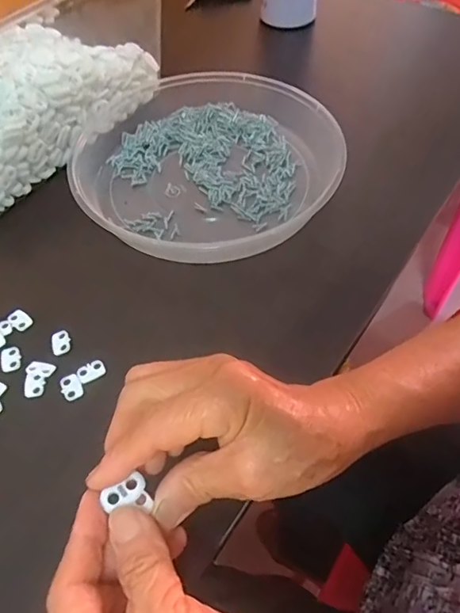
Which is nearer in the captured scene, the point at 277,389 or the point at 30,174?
the point at 277,389

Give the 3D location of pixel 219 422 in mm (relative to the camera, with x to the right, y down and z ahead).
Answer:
(-5, 51, 211)

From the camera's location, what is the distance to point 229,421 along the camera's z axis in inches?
8.30

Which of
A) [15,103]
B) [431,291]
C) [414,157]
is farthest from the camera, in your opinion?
[431,291]

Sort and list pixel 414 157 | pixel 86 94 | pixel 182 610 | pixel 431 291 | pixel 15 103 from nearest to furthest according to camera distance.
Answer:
1. pixel 182 610
2. pixel 15 103
3. pixel 86 94
4. pixel 414 157
5. pixel 431 291

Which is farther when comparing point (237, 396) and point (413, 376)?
point (413, 376)

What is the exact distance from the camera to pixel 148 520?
219 mm

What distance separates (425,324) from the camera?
1.238 m

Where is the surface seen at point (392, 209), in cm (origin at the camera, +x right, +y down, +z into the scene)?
(31.3, -18.6, 91.6)

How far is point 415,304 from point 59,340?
1066 mm

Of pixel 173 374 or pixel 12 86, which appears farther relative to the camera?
pixel 12 86

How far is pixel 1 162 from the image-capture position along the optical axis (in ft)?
1.312

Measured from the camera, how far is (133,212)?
0.421 metres

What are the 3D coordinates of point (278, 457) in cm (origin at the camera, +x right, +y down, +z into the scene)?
(2.2, 6.8, 21.5)

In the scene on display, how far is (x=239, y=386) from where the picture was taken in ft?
0.696

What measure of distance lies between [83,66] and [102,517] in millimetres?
387

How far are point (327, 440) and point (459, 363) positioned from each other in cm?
10.2

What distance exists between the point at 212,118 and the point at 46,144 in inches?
6.53

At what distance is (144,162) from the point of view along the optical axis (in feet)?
1.509

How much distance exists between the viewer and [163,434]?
0.698ft

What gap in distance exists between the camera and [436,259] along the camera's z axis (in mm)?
1155

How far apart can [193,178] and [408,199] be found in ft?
1.909

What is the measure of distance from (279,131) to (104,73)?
0.579 ft
